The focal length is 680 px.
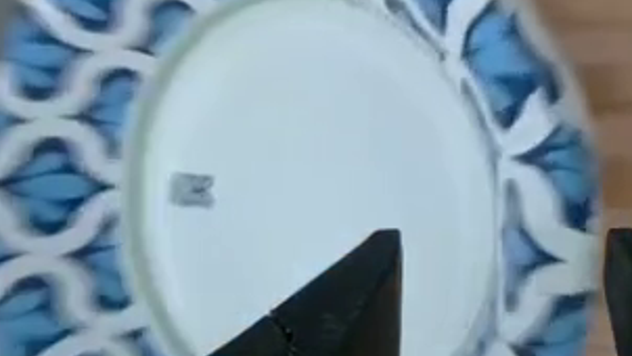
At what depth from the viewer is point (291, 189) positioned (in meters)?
0.204

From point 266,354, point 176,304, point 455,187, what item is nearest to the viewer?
point 266,354

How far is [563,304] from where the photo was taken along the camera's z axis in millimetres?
142

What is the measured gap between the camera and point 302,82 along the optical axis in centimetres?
20.1

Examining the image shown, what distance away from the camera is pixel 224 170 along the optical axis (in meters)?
0.215

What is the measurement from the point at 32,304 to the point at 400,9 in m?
0.131

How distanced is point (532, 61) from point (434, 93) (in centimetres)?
3.5

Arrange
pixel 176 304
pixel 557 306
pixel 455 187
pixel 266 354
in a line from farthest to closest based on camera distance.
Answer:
pixel 176 304
pixel 455 187
pixel 557 306
pixel 266 354

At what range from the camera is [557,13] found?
0.622ft

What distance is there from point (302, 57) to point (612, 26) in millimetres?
91

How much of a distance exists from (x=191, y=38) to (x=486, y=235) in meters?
0.103

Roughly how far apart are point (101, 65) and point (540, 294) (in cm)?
13.6

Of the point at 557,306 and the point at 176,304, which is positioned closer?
the point at 557,306

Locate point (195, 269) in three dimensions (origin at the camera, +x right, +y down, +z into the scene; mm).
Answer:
(-35, 27, 218)

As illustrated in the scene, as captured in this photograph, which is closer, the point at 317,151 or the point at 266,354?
the point at 266,354

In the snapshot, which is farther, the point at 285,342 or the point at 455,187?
the point at 455,187

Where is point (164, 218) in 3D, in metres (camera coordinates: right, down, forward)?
(-0.045, 0.012, 0.221)

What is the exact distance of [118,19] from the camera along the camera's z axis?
0.655ft

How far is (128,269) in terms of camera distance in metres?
0.216

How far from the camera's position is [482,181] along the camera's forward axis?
0.556 ft

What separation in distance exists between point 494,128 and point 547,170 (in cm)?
1.6

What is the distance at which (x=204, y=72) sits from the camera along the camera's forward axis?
21.2cm

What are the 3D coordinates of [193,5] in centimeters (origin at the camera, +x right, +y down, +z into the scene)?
(-3.4, -4.9, 19.9)
